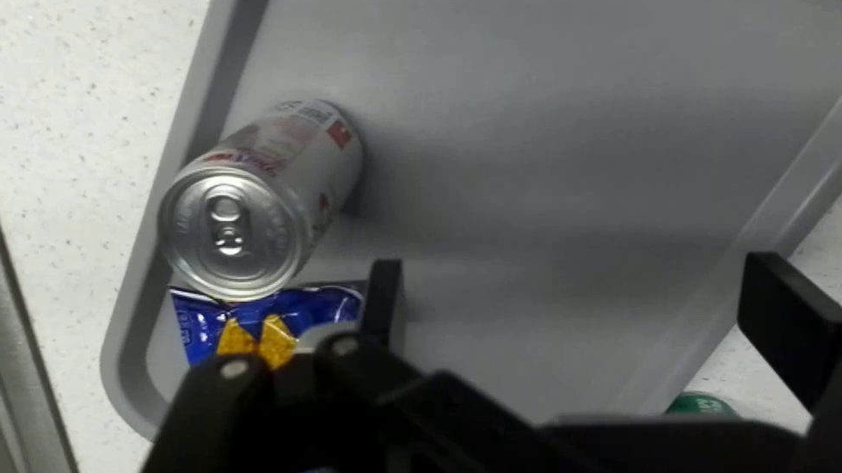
Question: After a quarter turn to the left, which edge would the grey tray near (618, 76) be closer to, the top or bottom?
(A) top
(B) bottom
Answer: A

Question: Would a gripper starting at the right edge of the image have less or more risk of hitting the grey tray near (618, 76) than one at the left edge?
(A) less
(B) more
Answer: B

